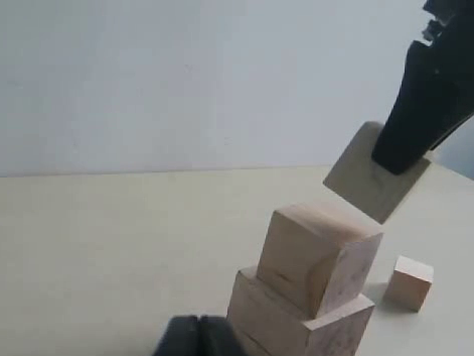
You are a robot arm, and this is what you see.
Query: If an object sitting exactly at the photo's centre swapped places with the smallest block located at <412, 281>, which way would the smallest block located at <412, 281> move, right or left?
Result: Left
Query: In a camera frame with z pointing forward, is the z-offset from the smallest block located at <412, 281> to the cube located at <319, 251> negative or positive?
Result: Negative
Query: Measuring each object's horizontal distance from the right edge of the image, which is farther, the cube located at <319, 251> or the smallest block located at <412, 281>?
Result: The cube
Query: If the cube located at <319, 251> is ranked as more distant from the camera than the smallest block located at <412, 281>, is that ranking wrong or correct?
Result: Wrong
